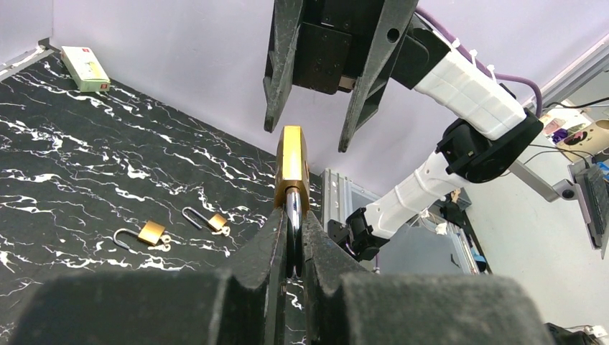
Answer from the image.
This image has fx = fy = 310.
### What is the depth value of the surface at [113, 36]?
27.5 in

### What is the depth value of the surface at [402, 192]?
21.8 in

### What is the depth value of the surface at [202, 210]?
24.2 in

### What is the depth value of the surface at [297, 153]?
5.8 in

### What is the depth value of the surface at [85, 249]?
18.3 in

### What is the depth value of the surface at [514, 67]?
27.1 in

